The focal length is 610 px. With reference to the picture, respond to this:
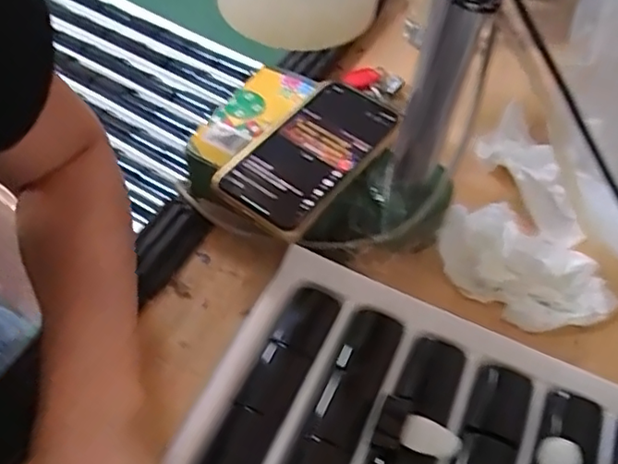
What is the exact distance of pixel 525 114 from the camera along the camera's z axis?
57.5cm

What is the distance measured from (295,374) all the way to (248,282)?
81 mm

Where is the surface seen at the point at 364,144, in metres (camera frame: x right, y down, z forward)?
(0.042, -0.066, 0.456)

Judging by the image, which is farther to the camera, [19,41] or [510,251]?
[510,251]

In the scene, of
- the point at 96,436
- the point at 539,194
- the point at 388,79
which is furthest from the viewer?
the point at 388,79

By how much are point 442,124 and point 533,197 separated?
0.139 metres

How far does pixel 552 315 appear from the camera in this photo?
0.436m

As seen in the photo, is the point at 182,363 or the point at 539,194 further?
the point at 539,194

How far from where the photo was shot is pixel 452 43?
1.110ft

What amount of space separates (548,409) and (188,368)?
24.0cm

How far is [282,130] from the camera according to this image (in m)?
0.463

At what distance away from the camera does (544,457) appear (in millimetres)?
334

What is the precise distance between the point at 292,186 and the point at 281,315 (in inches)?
3.58

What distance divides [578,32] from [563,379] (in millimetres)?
267

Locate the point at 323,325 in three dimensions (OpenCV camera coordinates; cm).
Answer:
(1.0, 6.3, 41.0)

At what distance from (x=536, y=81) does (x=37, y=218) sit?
31.2 cm

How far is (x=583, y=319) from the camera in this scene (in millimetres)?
433

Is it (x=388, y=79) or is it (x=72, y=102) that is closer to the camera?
(x=72, y=102)

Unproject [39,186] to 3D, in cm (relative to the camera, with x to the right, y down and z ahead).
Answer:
(-16.3, -2.8, 36.7)

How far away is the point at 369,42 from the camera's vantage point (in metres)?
0.619

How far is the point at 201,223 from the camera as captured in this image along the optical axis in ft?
1.528

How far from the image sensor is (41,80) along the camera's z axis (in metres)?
0.333

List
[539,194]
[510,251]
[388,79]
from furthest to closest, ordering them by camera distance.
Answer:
[388,79] → [539,194] → [510,251]
